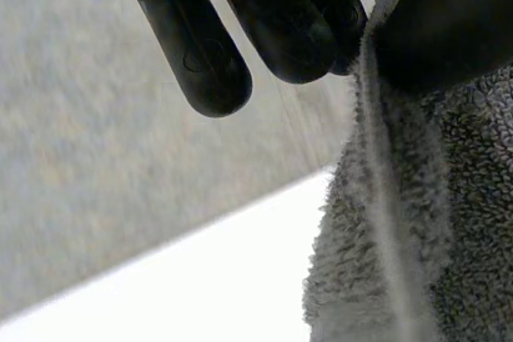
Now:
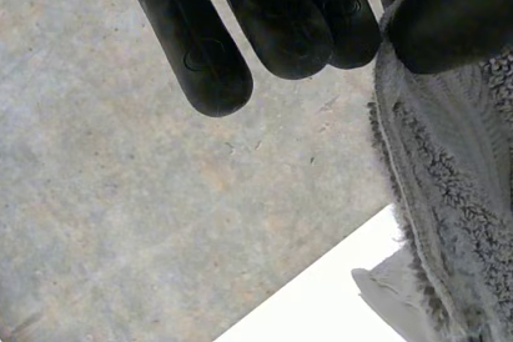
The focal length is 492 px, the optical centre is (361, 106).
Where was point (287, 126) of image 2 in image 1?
[134, 139]
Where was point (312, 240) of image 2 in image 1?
[135, 241]
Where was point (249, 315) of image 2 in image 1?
[59, 297]
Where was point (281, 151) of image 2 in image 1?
[123, 160]
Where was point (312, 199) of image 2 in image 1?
[143, 206]
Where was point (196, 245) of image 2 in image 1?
[21, 229]
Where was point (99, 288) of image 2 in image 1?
out of view
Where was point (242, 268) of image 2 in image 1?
[62, 256]
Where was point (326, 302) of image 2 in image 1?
[118, 310]
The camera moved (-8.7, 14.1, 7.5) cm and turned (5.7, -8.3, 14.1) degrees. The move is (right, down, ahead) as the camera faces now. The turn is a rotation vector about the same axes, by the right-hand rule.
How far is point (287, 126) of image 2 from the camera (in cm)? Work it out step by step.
Same point in image 1: (134, 139)
Lens distortion: small
Without the rotation = (134, 139) rotated by (-5.7, 8.3, -14.1) degrees = (232, 229)
Parallax in y = 229 - 126 = 103 px
Pixels from centre = 229 - 106 = 123 px
Depth = (focal length * move down - pixels from centre * move ahead) / parallax = (492 * 14.1 - 123 * 7.5) / 103 = (6937.2 - 922.5) / 103 = 6014.7 / 103 = 58.4 cm
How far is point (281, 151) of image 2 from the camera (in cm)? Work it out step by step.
Same point in image 1: (123, 160)
Lens distortion: small
Without the rotation = (123, 160) rotated by (-5.7, 8.3, -14.1) degrees = (226, 252)
Parallax in y = 252 - 151 = 101 px
Pixels from centre = 252 - 106 = 146 px
Depth = (focal length * move down - pixels from centre * move ahead) / parallax = (492 * 14.1 - 146 * 7.5) / 101 = (6937.2 - 1095) / 101 = 5842.2 / 101 = 57.8 cm
